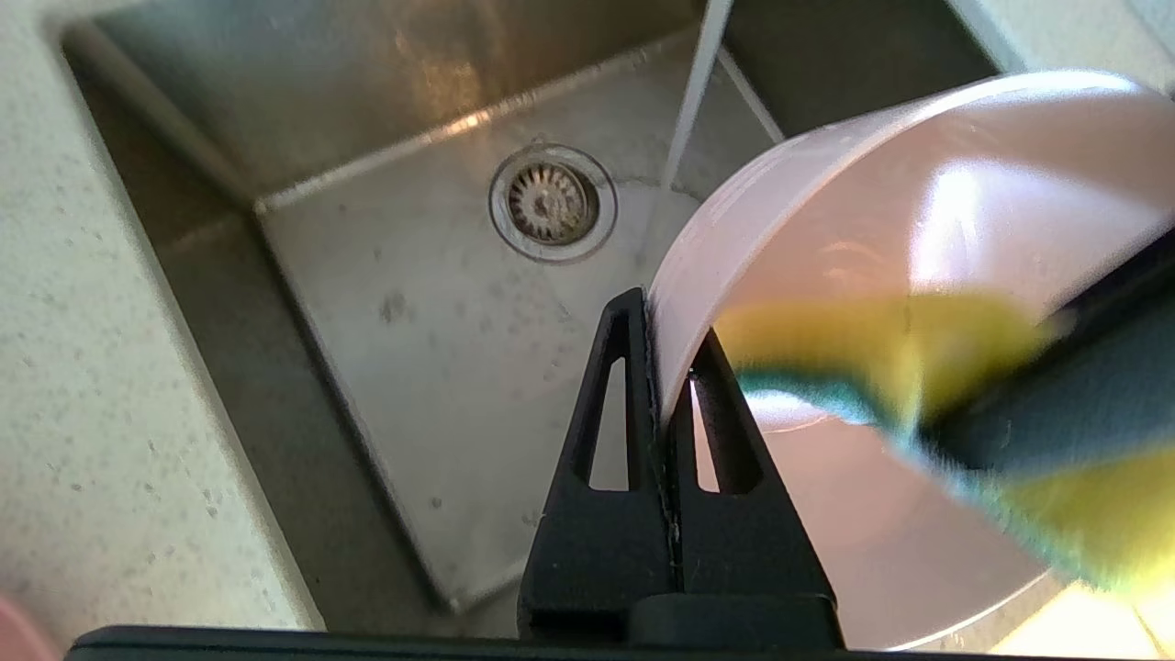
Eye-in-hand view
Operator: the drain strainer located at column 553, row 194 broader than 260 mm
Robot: no
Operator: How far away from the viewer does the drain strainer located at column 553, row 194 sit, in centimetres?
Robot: 54.1 cm
